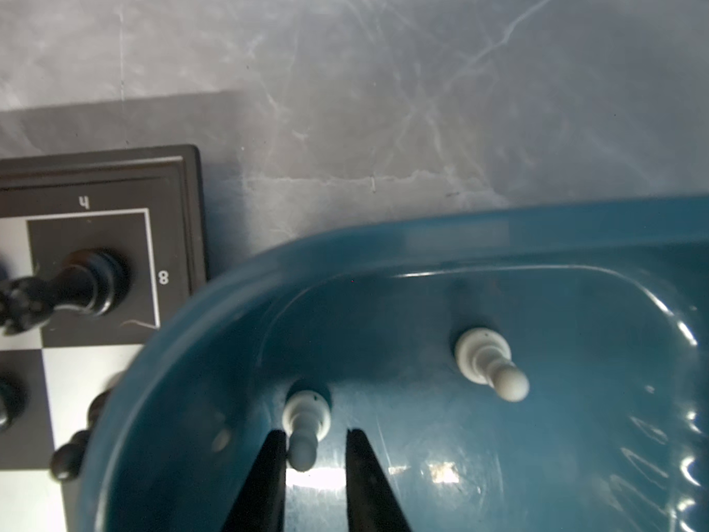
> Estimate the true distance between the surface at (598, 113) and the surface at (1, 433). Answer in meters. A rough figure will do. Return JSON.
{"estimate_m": 0.20}
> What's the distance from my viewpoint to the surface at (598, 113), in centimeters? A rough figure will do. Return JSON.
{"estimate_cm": 11}
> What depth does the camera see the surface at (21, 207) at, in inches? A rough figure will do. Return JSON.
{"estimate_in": 3}
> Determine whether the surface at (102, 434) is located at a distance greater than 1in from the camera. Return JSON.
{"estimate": true}
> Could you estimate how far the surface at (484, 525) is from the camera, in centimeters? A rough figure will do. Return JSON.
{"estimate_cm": 13}
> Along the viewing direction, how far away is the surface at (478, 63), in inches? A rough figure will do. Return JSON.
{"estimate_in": 4}
